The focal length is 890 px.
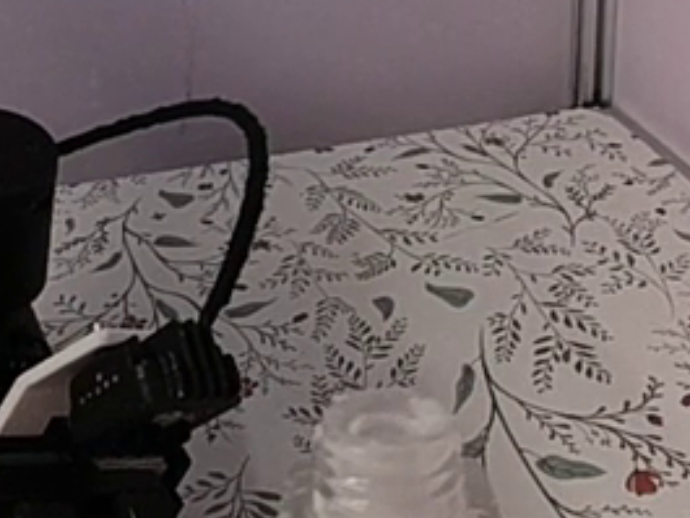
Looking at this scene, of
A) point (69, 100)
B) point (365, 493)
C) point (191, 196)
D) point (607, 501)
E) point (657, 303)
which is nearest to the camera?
point (365, 493)

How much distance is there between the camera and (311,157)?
672 millimetres

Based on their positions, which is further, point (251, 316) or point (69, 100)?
point (69, 100)

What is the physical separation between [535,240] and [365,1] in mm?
268

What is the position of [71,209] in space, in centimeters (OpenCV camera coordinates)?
(-19.9, -3.3, 62.6)

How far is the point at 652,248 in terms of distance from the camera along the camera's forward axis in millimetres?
534

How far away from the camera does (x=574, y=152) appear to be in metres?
0.66

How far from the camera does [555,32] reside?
75.0 cm

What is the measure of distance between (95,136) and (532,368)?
382 mm

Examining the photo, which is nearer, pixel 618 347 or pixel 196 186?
pixel 618 347

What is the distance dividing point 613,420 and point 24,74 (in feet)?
1.70

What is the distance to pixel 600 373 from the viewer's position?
44.1 cm

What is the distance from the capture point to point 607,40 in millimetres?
741

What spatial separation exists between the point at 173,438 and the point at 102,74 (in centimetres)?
46.6

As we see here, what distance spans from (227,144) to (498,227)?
266 mm

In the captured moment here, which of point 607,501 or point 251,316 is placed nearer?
point 607,501

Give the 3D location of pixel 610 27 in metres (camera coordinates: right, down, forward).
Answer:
(0.233, -0.199, 0.732)

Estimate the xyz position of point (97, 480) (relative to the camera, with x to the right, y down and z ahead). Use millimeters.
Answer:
(-82, 76, 285)

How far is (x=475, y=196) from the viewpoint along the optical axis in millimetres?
607

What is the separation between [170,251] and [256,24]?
22.3cm

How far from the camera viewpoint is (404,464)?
0.243ft

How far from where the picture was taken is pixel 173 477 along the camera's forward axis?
318mm

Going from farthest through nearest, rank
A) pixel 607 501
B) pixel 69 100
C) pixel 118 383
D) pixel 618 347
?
1. pixel 69 100
2. pixel 618 347
3. pixel 607 501
4. pixel 118 383
